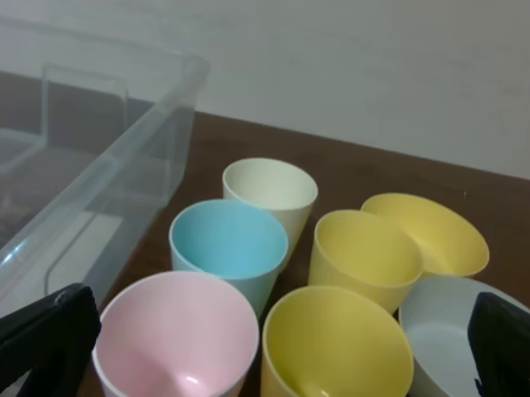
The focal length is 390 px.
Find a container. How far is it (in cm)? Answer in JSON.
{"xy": [45, 110], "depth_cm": 43.6}
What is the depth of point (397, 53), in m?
0.542
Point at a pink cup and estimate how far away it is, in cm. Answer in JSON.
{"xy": [178, 341], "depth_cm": 23.6}
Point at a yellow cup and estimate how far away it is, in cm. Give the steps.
Position in the image: (451, 241)
Edge pixels: (393, 194), (475, 273)
Size in the image = √((475 − 393)² + (273 − 194)²) = 114 px
Actual size ≈ 10.7 cm
Depth = focal length × actual size / size in the image = 390 × 10.7 / 114 = 36.6 cm
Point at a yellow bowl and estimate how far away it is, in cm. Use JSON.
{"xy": [365, 258], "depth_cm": 31.2}
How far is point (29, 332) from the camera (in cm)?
7.4
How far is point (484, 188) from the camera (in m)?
0.562
